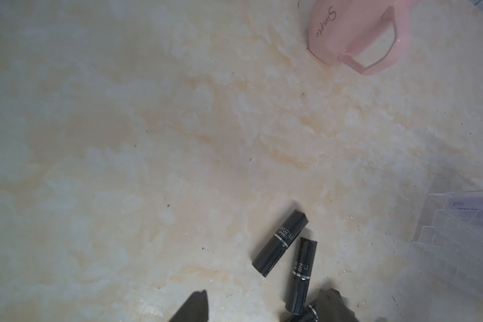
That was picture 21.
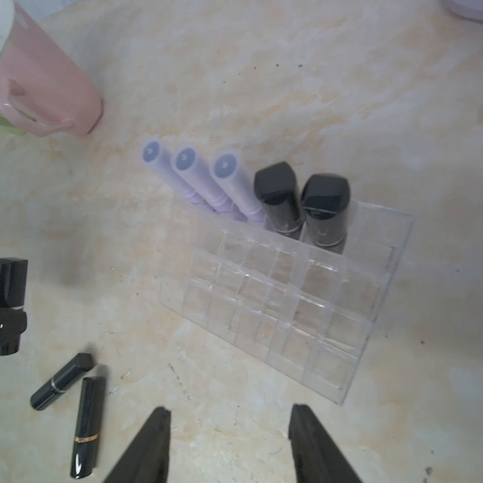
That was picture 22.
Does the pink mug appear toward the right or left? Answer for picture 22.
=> Left.
